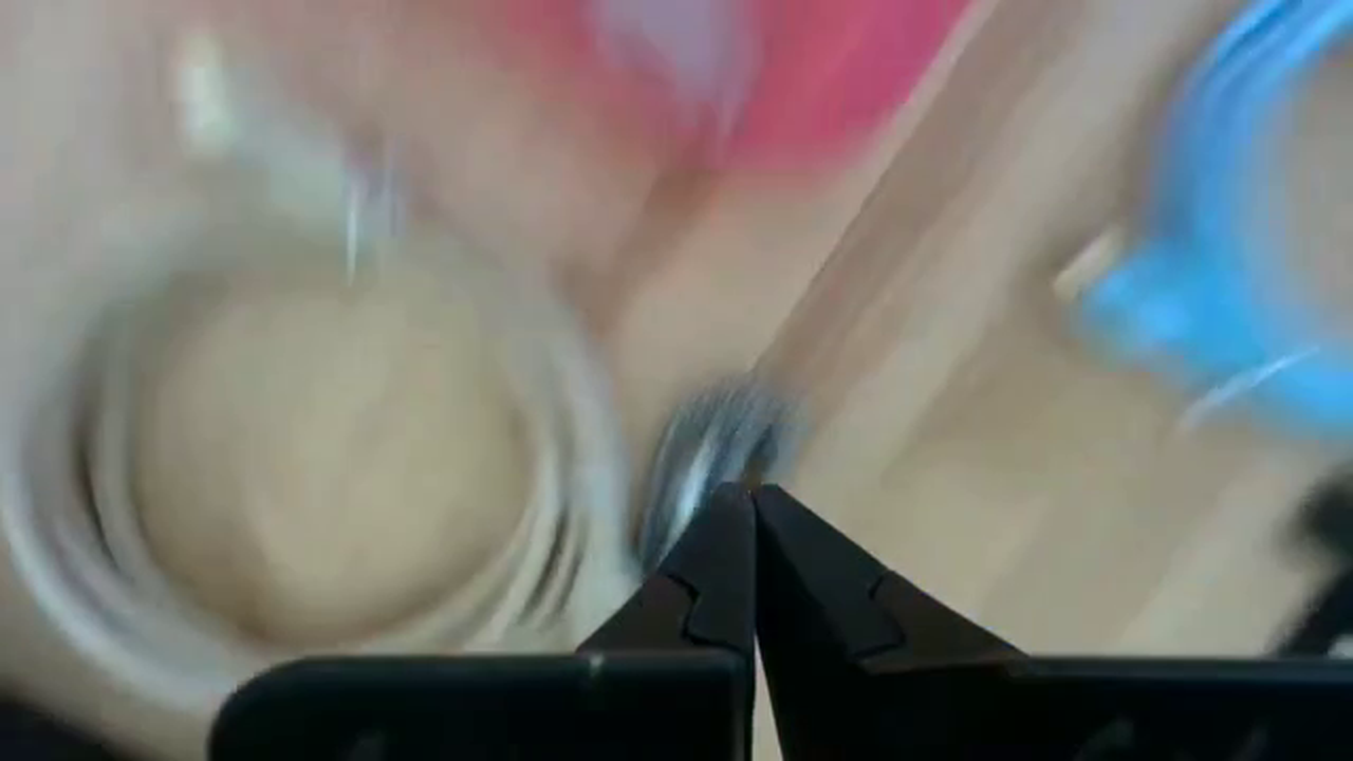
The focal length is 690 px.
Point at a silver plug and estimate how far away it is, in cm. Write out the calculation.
Location: (709, 442)
Endpoints: (637, 510), (785, 397)
Apparent span = sqrt((785 - 637)**2 + (510 - 397)**2) = 186 px
Real span ~ 5.1 cm
Distance from the camera = focal length * real span / apparent span = 690 * 5.1 / 186 = 18.9 cm
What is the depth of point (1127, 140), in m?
0.187
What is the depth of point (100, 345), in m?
0.171
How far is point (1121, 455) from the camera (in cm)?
19.9
